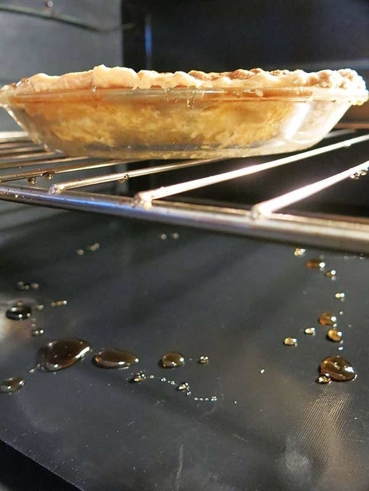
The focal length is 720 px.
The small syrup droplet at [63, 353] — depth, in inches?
17.8 in
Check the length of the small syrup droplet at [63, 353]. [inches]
1.3 in
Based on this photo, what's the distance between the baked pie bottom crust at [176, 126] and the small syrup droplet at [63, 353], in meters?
0.159 m
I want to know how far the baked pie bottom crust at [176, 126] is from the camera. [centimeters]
44.4 cm
